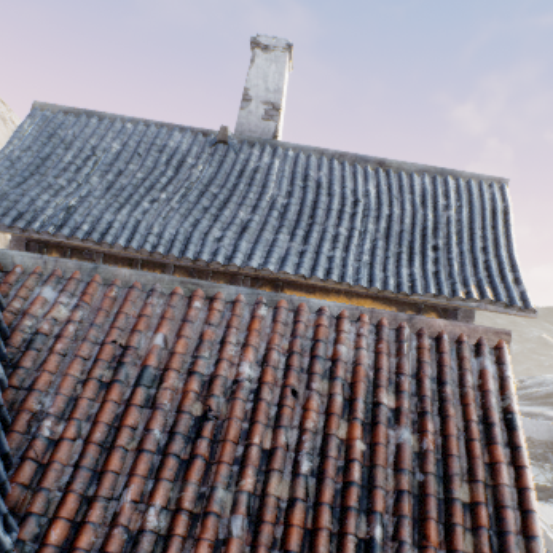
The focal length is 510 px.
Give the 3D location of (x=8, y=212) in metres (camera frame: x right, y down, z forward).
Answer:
(-4.39, -1.00, 8.89)

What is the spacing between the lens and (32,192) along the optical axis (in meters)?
9.39

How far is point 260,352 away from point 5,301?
259cm

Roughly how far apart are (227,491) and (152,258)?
5.65m

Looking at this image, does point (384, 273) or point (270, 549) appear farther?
point (384, 273)

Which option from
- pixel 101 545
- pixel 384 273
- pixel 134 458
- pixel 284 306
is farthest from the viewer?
pixel 384 273

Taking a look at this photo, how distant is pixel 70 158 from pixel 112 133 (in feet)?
3.87

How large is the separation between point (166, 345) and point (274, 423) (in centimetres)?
134

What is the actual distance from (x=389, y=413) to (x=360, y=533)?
1.14m

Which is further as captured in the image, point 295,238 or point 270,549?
point 295,238

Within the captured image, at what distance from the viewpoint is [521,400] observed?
47428 mm

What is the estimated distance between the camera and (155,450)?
4.18 m

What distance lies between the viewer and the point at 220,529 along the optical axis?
3.76 metres

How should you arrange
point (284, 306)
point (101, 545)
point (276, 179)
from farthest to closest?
point (276, 179) → point (284, 306) → point (101, 545)

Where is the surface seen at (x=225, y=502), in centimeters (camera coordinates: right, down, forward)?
(-40, 180, 391)

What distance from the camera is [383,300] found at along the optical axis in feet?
28.6

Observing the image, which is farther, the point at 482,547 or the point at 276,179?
the point at 276,179

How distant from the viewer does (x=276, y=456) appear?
414 cm

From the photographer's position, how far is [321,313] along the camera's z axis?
5310mm

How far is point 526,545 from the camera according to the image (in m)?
3.74

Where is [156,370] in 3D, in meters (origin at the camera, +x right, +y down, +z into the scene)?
(-1.09, 0.89, 4.74)

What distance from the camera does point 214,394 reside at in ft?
14.9

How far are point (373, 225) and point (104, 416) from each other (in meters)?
6.69
